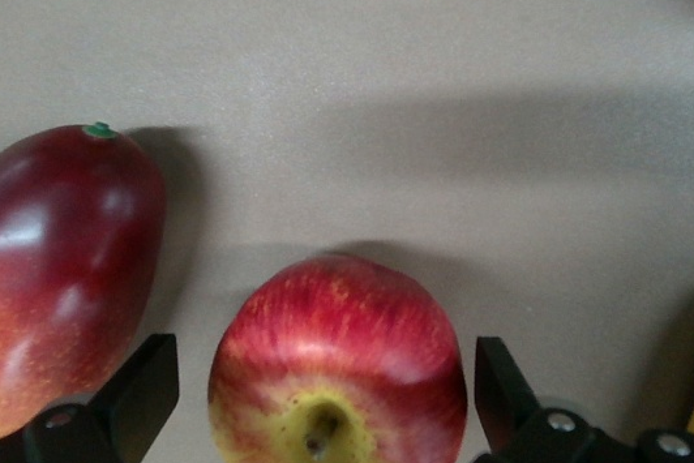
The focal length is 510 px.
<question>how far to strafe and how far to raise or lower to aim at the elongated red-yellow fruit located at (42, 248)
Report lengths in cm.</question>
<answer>The move is 8.0 centimeters to the left and 4.3 centimeters up.</answer>
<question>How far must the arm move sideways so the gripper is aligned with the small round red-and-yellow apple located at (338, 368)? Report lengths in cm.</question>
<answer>0.6 centimeters to the right or so.</answer>
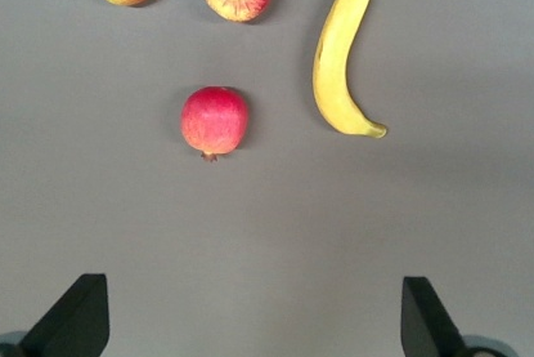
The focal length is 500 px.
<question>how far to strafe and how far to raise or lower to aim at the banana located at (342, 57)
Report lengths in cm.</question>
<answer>The move is 7.4 centimeters to the right and 9.0 centimeters up.</answer>
